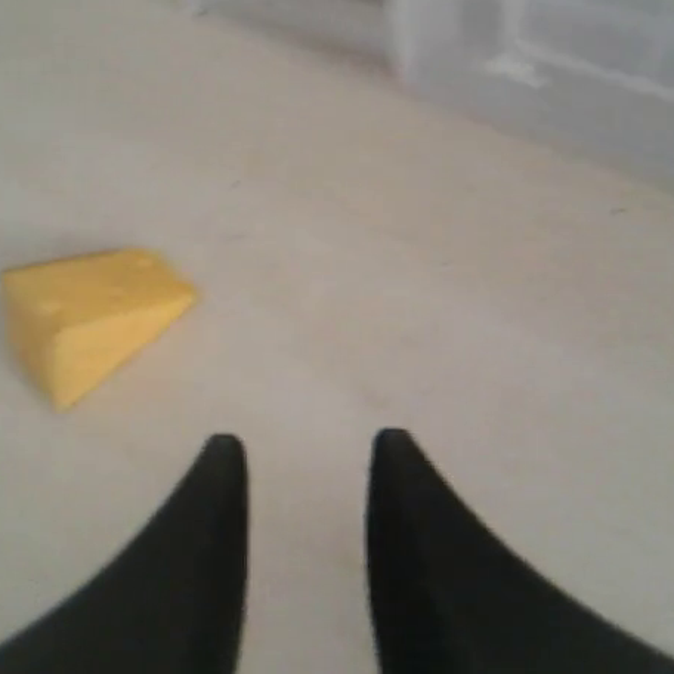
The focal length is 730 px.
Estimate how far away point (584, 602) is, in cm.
23.4
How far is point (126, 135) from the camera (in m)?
0.352
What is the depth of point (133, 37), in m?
0.388
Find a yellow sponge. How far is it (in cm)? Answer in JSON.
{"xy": [83, 312], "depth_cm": 25.2}
